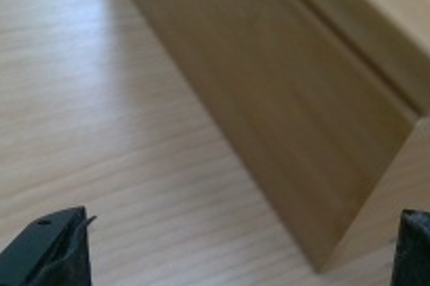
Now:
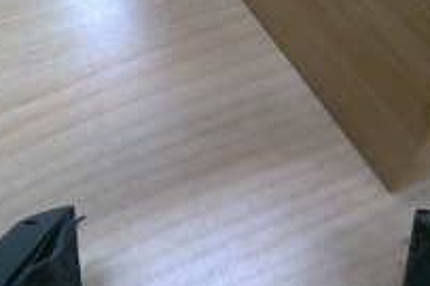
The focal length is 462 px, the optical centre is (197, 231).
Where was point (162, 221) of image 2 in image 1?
[136, 281]
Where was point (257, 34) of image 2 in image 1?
[212, 142]
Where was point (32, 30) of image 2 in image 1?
[43, 128]
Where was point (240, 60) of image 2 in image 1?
[199, 162]
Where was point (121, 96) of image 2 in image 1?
[110, 185]
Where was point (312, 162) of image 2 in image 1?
[246, 242]
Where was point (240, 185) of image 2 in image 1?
[194, 257]
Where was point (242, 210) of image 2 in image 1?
[194, 276]
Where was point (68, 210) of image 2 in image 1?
on the gripper
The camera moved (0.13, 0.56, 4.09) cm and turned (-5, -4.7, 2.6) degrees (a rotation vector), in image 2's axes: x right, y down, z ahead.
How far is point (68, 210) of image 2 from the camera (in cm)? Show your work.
Match in image 1: it moves with the camera, so can't triangulate
Estimated depth ≈ 8.9 cm
